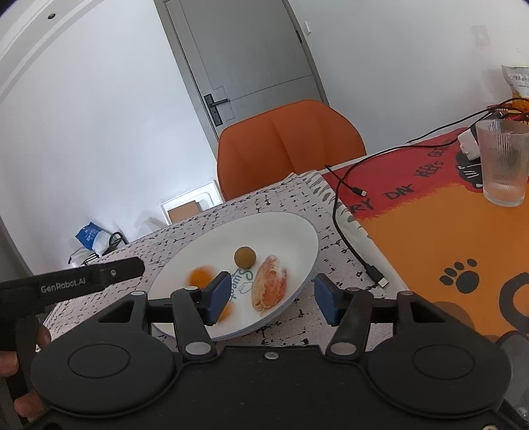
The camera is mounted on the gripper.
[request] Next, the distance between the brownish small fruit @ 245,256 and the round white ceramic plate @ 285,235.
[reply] roughly 2.1 inches
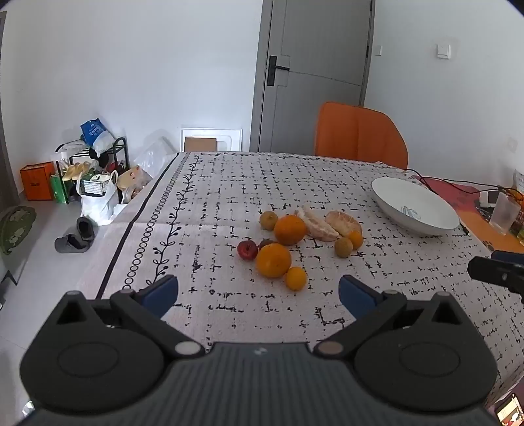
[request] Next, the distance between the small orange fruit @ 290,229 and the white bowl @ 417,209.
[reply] roughly 13.3 inches
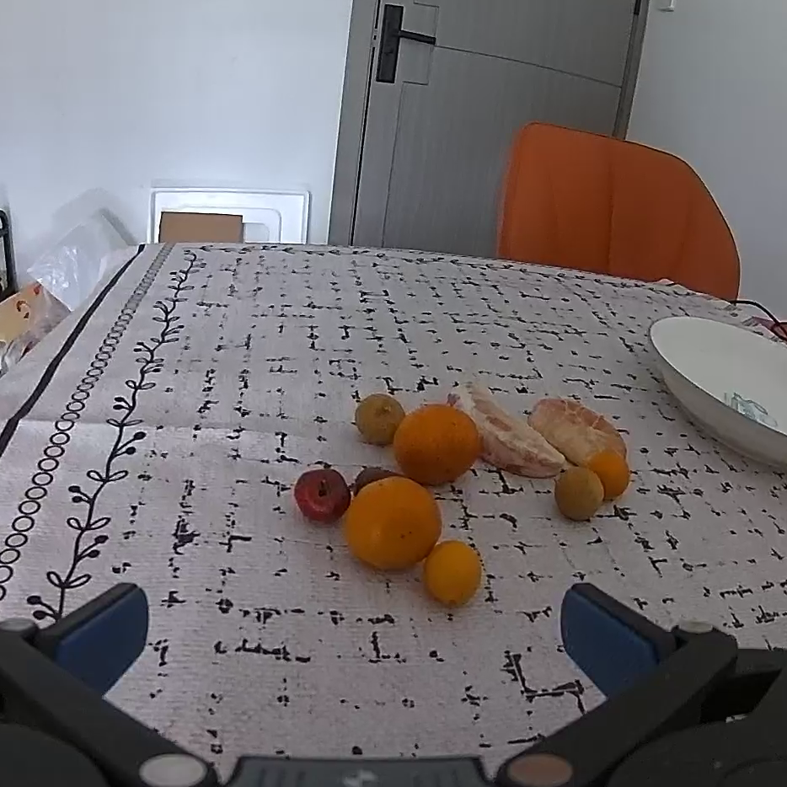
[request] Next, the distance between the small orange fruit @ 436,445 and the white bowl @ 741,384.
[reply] roughly 12.9 inches
